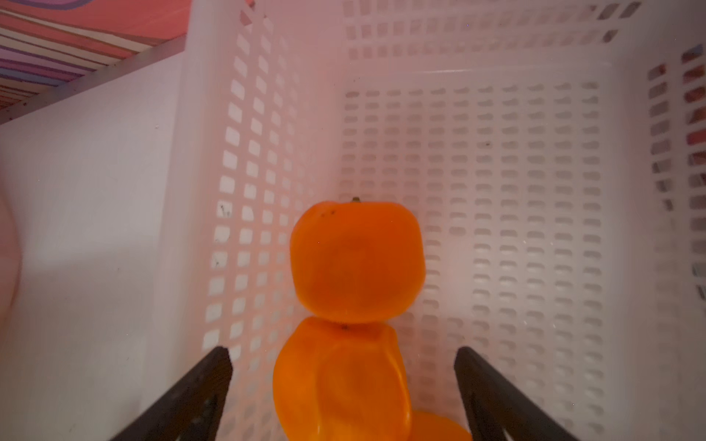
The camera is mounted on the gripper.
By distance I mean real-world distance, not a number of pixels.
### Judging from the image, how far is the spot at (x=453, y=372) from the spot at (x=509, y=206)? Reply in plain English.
Between the spot at (x=453, y=372) and the spot at (x=509, y=206), the distance is 11.0 centimetres.

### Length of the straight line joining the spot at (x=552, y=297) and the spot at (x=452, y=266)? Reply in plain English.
The distance separating the spot at (x=552, y=297) and the spot at (x=452, y=266) is roughly 6.1 centimetres.

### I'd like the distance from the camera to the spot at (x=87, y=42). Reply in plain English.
Measured from the camera, the spot at (x=87, y=42) is 25.1 centimetres away.

